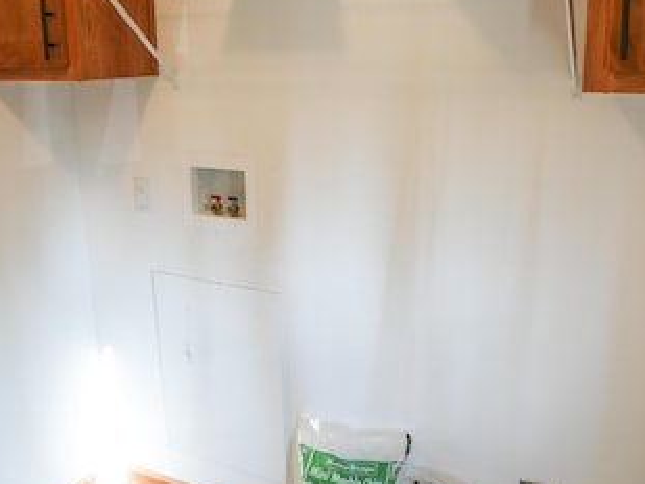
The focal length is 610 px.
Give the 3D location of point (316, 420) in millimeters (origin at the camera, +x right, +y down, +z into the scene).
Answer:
(-16, 562, 1999)

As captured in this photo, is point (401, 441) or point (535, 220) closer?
point (535, 220)

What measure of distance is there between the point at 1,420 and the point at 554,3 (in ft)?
6.94

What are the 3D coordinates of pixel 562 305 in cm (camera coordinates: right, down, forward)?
(62, 16, 157)

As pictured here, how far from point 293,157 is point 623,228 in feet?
3.02

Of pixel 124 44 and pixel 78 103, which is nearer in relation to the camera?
pixel 124 44

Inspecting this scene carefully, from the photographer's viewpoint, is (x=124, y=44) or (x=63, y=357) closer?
(x=124, y=44)

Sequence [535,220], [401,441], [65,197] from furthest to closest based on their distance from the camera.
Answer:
[65,197] > [401,441] > [535,220]

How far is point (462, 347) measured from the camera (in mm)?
1726

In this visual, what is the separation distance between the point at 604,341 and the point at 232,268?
113 centimetres

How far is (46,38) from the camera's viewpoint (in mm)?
1676

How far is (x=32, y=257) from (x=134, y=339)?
1.52ft

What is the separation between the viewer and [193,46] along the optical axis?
1862 millimetres

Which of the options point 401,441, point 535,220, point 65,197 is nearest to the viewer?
point 535,220

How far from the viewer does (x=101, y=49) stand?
5.63ft

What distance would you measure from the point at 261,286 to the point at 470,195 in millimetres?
749

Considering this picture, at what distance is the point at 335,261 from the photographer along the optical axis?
1838 mm

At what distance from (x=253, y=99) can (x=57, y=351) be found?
1197 mm

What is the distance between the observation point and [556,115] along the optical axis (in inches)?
57.0

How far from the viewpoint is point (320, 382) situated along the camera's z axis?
1.97 metres

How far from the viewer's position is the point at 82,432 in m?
2.43

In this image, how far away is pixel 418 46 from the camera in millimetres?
1551

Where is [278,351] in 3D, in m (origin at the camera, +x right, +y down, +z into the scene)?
(-0.14, 0.35, 2.00)
